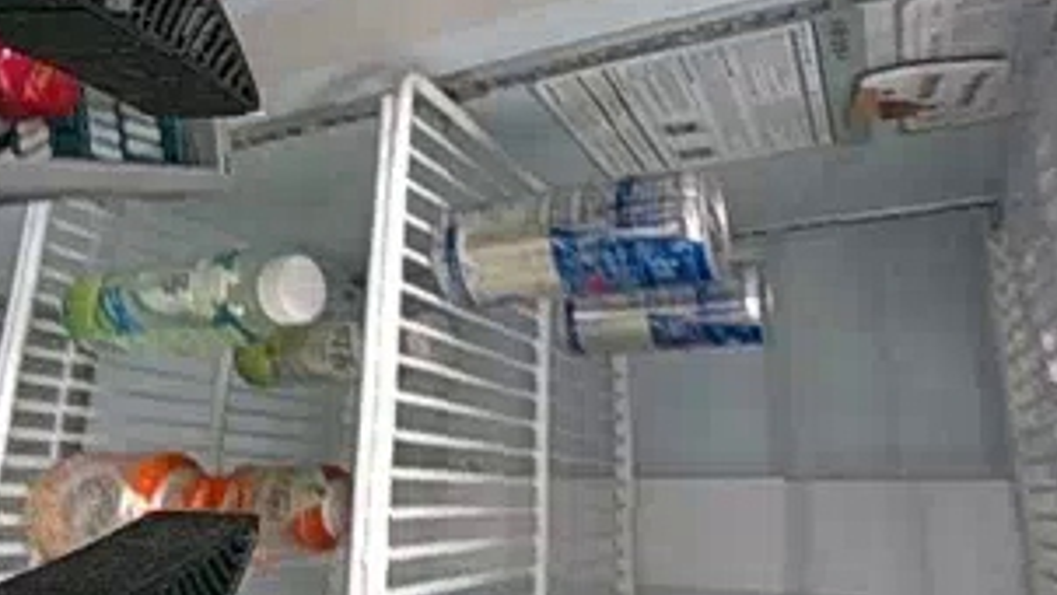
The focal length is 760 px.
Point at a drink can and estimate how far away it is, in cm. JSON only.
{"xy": [617, 236], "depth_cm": 32.8}
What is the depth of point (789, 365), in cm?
59.2
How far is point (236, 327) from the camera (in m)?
0.440
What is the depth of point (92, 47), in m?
0.137
